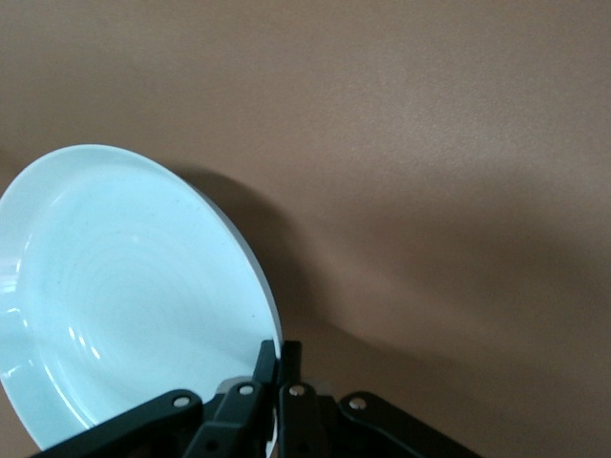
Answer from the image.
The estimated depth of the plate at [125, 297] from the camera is 7.8 inches.
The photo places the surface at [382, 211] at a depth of 6.7 inches.
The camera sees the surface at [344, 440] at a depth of 4.2 inches.
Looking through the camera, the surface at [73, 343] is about 8.4 inches away.
